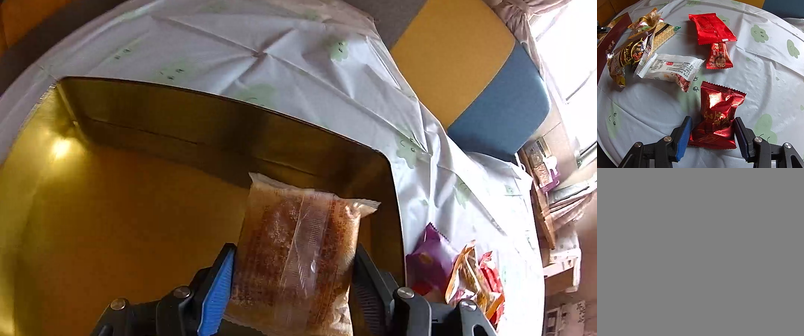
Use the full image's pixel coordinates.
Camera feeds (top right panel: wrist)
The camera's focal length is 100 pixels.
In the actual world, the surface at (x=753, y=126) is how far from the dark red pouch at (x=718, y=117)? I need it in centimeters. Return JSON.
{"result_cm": 5.3}
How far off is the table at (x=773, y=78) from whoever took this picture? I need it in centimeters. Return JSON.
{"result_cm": 13.8}
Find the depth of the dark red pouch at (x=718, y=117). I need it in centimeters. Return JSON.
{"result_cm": 9.8}
